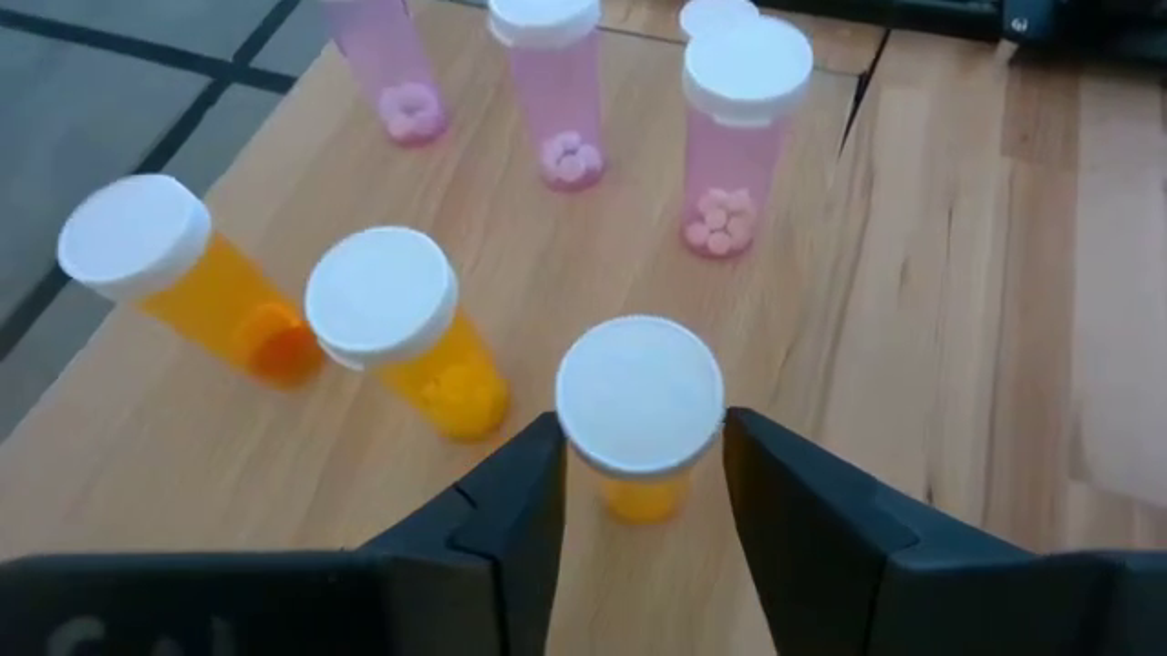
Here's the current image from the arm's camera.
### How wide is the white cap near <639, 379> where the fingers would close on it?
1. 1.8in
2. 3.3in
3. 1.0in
3. 1.0in

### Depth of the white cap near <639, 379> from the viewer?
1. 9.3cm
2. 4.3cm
1. 9.3cm

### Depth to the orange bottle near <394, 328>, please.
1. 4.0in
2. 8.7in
1. 4.0in

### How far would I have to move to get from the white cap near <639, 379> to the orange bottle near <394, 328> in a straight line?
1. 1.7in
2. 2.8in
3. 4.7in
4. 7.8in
1. 1.7in

